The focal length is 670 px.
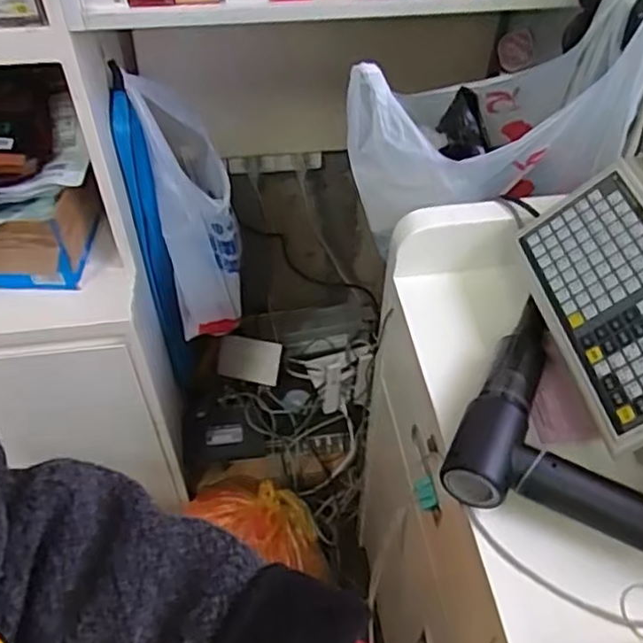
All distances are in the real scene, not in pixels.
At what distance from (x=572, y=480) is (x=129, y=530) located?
0.39 meters

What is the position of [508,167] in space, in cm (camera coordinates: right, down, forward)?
(20.9, -17.1, 73.6)

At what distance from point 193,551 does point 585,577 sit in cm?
37.3

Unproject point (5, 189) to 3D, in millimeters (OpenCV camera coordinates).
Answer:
(-385, -162, 829)

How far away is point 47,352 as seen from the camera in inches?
37.29

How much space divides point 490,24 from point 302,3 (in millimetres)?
380

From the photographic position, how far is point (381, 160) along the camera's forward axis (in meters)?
0.73

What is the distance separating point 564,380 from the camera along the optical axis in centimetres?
68.9

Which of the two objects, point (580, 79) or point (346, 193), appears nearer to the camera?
point (580, 79)

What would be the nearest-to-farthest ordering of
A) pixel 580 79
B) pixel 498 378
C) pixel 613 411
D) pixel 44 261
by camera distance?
pixel 613 411, pixel 498 378, pixel 580 79, pixel 44 261

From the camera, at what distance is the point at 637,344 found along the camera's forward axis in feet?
1.88

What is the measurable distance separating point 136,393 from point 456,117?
2.022ft

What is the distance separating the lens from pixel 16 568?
0.31m

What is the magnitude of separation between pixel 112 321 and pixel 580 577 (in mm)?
655

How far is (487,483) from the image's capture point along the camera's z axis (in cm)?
57.0

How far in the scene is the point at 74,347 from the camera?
37.44 inches

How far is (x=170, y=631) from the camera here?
314 mm

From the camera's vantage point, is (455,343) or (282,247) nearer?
(455,343)

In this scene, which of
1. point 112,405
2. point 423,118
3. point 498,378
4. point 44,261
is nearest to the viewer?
point 498,378

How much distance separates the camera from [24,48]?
693 millimetres

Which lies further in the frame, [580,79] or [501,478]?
[580,79]

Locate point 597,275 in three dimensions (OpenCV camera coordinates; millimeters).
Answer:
(261, -44, 626)

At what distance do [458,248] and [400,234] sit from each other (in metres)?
0.07
